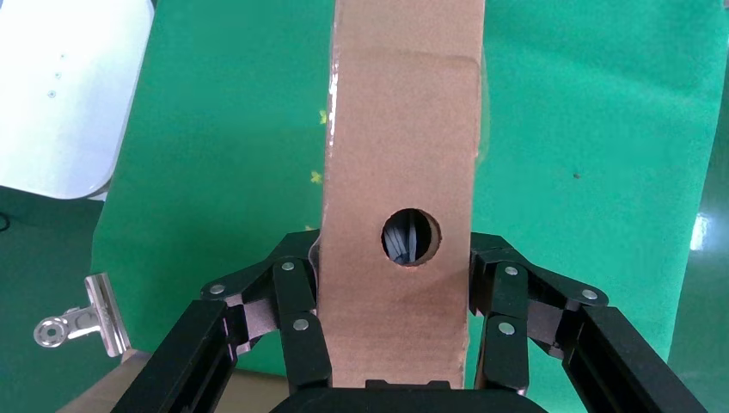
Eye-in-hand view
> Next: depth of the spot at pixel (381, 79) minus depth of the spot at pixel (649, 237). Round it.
-0.27 m.
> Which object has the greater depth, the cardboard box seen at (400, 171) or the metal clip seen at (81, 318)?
The metal clip.
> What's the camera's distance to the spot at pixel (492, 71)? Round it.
0.39 m.
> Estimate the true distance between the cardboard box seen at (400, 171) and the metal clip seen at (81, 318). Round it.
0.34 m.
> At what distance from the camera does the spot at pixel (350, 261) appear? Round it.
0.12 m.
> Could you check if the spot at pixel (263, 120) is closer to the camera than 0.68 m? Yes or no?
Yes.
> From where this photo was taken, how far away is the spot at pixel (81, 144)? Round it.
0.39 m.
